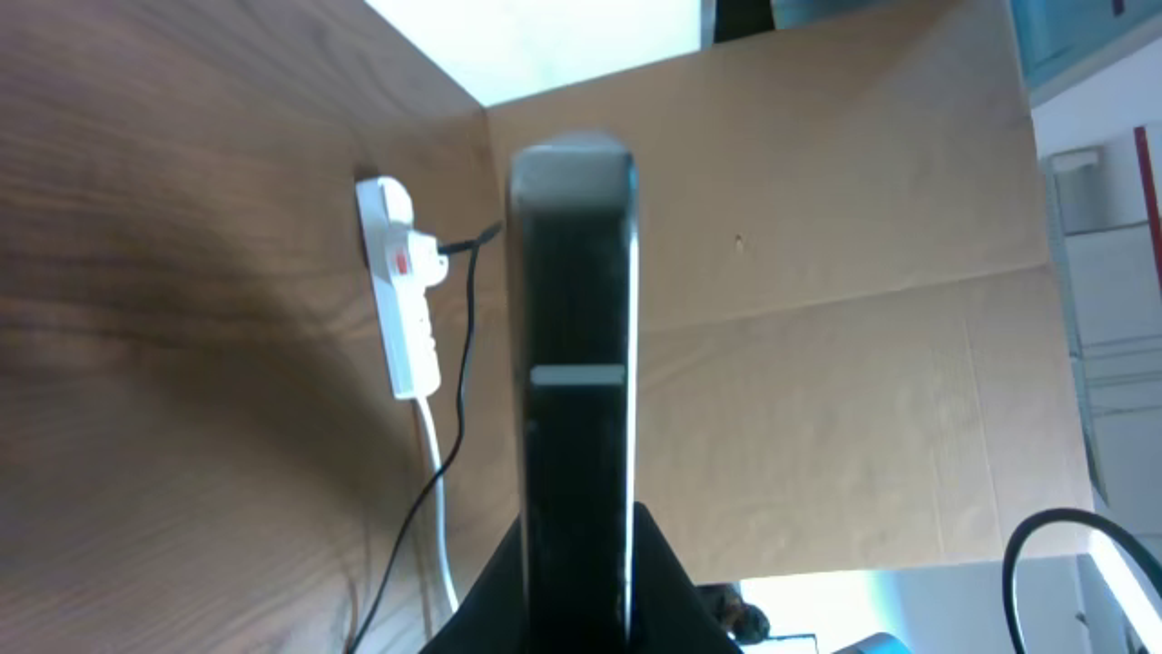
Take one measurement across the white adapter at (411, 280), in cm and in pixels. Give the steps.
Actual size: about 20.6 cm
Edges: (392, 178), (432, 390)
Size in the image = sqrt((432 - 392)^2 + (390 - 178)^2) = 216 px
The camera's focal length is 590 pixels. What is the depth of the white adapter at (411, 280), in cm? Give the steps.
Depth = focal length * actual size / size in the image = 590 * 20.6 / 216 = 56.3 cm
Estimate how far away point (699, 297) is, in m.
0.93
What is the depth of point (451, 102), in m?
0.82
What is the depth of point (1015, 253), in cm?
83.0
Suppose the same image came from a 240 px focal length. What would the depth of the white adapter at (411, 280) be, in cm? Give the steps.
Depth = focal length * actual size / size in the image = 240 * 20.6 / 216 = 22.9 cm
